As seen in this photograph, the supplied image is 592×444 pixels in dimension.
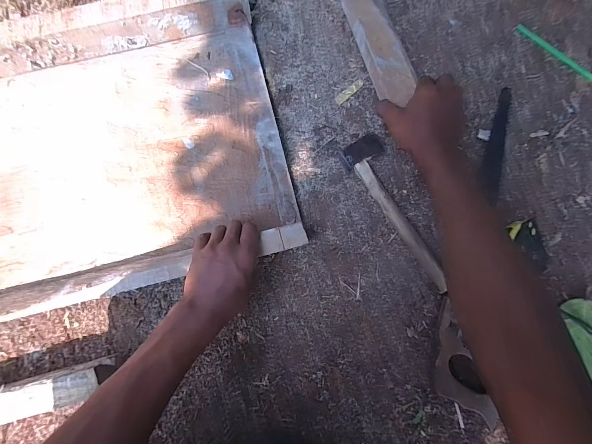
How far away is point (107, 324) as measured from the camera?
0.457m

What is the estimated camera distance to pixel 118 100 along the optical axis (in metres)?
0.482

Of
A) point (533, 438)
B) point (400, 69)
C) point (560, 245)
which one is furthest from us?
point (560, 245)

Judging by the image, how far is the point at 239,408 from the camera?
443 mm

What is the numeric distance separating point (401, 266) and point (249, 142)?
30.9 centimetres

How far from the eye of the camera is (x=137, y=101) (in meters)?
0.483

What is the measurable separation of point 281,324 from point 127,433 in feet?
0.778

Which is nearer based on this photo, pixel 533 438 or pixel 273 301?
pixel 533 438

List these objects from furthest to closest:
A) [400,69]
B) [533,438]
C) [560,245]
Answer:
[560,245] → [400,69] → [533,438]

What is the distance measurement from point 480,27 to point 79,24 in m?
0.647

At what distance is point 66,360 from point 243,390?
264 millimetres

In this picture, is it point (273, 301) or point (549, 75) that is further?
point (549, 75)

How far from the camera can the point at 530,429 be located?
0.706ft

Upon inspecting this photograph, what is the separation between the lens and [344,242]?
1.558 ft

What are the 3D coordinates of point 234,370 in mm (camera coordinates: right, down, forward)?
(-90, 220, 450)

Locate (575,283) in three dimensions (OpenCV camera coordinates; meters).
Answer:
(0.447, 0.098, 0.479)

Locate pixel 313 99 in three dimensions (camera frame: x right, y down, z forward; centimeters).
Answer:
(3.0, -20.7, 50.8)

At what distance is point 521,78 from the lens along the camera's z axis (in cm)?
52.1

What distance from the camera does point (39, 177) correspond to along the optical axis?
1.517 feet

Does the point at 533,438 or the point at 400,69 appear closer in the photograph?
the point at 533,438

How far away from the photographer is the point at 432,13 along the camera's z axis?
0.533 meters

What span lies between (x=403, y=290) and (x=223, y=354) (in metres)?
0.289

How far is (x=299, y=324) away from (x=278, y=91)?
0.379 metres
